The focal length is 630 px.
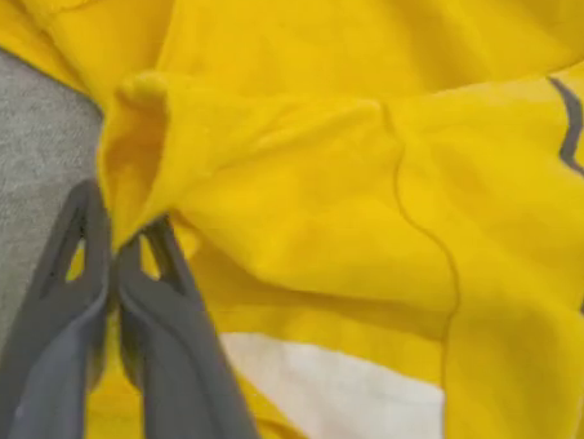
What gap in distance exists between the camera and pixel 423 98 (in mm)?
159

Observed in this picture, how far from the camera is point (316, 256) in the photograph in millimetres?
129

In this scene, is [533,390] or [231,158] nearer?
[231,158]

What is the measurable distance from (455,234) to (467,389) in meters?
0.030

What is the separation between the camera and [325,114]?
0.441 ft

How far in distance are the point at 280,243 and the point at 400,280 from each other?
0.024 metres

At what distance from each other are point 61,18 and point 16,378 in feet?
0.336

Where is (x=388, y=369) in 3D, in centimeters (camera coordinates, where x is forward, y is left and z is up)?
(13.6, -1.7, -2.9)

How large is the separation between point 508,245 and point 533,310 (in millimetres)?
23

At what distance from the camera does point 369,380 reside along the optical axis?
134 millimetres

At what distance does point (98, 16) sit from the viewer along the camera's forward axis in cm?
14.3

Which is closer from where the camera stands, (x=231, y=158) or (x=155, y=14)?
(x=231, y=158)

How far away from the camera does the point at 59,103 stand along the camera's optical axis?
0.473ft

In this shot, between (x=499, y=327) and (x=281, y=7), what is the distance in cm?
9.7

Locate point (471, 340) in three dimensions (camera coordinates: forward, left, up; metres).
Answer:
(0.142, -0.033, -0.023)

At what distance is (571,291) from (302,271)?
0.079 metres

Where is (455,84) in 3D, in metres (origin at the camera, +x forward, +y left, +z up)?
(0.194, -0.044, 0.038)

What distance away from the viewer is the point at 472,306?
0.139 metres

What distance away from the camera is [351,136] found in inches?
5.49

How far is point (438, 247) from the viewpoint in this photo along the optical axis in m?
0.139
